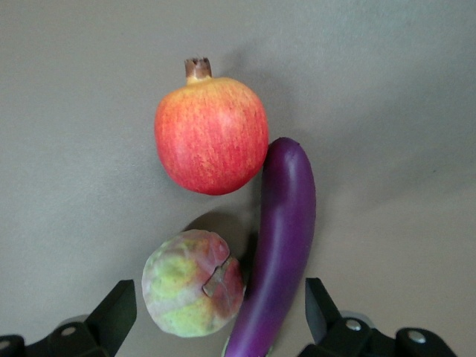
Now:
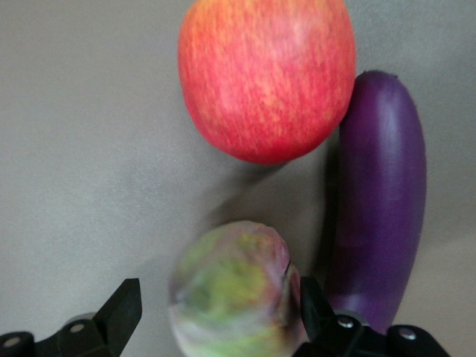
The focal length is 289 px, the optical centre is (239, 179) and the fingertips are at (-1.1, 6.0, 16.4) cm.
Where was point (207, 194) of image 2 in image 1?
[171, 205]
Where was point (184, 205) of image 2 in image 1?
[154, 212]
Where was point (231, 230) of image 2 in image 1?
[181, 236]
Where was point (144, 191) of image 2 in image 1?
[125, 199]
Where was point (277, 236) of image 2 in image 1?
[216, 237]
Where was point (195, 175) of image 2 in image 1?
[164, 191]
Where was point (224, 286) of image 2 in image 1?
[170, 275]
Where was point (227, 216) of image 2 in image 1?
[187, 220]
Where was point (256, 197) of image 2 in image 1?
[209, 208]
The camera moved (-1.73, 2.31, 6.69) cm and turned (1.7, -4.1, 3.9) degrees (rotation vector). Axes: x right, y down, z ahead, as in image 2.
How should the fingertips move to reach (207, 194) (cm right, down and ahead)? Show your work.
Same point in image 1: (171, 205)
Lens distortion: small
Corrected for the turn = (171, 205) rotated by (-1.7, 4.1, -3.9) degrees = (194, 217)
Parallax in y = 217 - 194 = 23 px
Pixels from centre = 217 - 179 = 38 px
Depth = (focal length * move down - pixels from centre * move ahead) / parallax = (289 * 2.31 - 38 * 6.69) / 23 = (667.59 - 254.22) / 23 = 413.37 / 23 = 18.0 cm
Right of the camera = (x - centre x) * depth / focal length = (207 - 239) * 18.0 / 289 = -2.0 cm
Down from the camera = (y - centre y) * depth / focal length = (194 - 179) * 18.0 / 289 = 0.9 cm
From the fingertips = (right, down, depth) - fingertips = (-2.0, 0.9, 18.0) - (-1.1, 6.0, 16.4) = (-0.9, -5.1, 1.6) cm
Between the fingers? no
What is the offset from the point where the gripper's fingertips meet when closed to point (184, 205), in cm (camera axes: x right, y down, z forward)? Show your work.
Same point in image 1: (154, 212)
Lens distortion: small
Corrected for the turn = (154, 212) rotated by (-1.7, 4.1, -3.9) degrees = (178, 225)
Parallax in y = 225 - 205 = 20 px
Pixels from centre = 225 - 179 = 46 px
Depth = (focal length * move down - pixels from centre * move ahead) / parallax = (289 * 2.31 - 46 * 6.69) / 20 = (667.59 - 307.74) / 20 = 359.85 / 20 = 18.0 cm
Right of the camera = (x - centre x) * depth / focal length = (184 - 239) * 18.0 / 289 = -3.4 cm
Down from the camera = (y - centre y) * depth / focal length = (205 - 179) * 18.0 / 289 = 1.6 cm
From the fingertips = (right, down, depth) - fingertips = (-3.4, 1.6, 18.0) - (-1.1, 6.0, 16.4) = (-2.3, -4.4, 1.6) cm
Between the fingers? no
